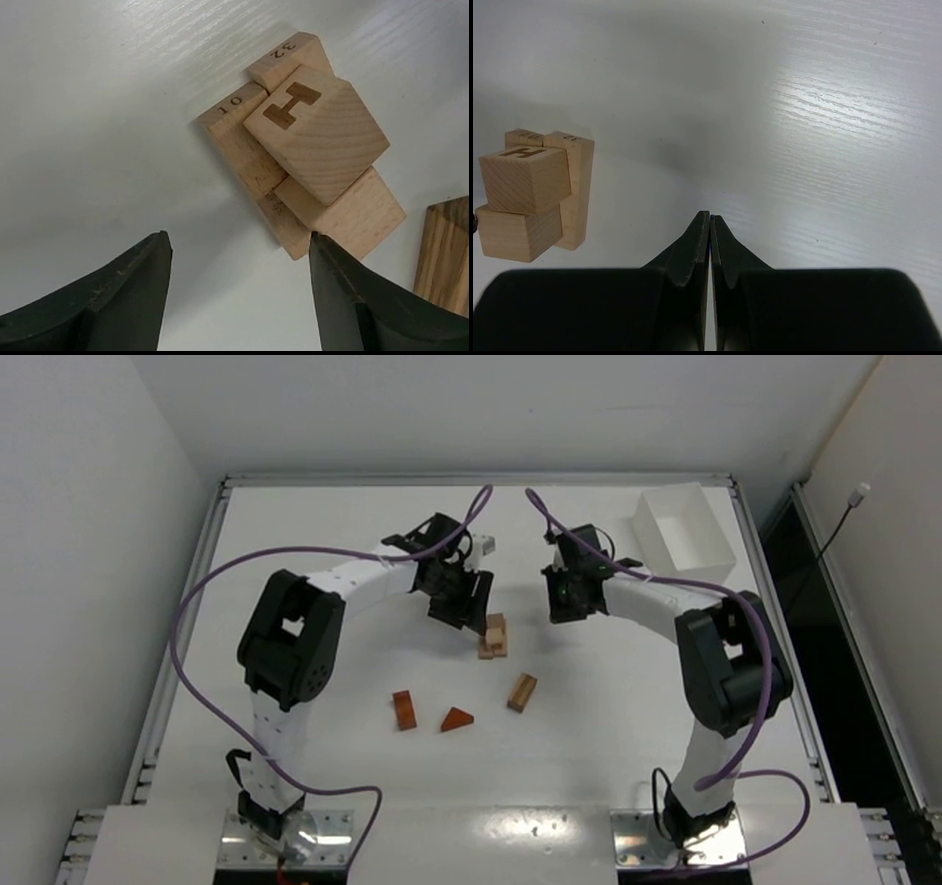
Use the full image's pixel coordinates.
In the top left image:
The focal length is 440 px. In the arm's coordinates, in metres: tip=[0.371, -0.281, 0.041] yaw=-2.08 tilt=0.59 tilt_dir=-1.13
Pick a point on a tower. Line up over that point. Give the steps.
Tower: pixel (311, 149)
Where the gripper would land: (210, 205)
Error right in the image ≈ 0.020 m
Error up in the image ≈ 0.034 m
Image right, in the arm's axes = (cos(yaw), sin(yaw)) = (cos(-2.08), sin(-2.08)) = (-0.487, -0.873)
Image up, in the arm's axes = (-sin(yaw), cos(yaw)) = (0.873, -0.487)
Move = error right * image right + error up * image up = 0.020 * (-0.487, -0.873) + 0.034 * (0.873, -0.487) = (0.020, -0.034) m
Target = tip + move = (0.371, -0.281) + (0.020, -0.034) = (0.391, -0.315) m
Distance to move = sqrt(0.020^2 + (-0.034)^2) = 0.039 m
Already lined up (within 0.02 m)? 0.039 >= 0.02, so no
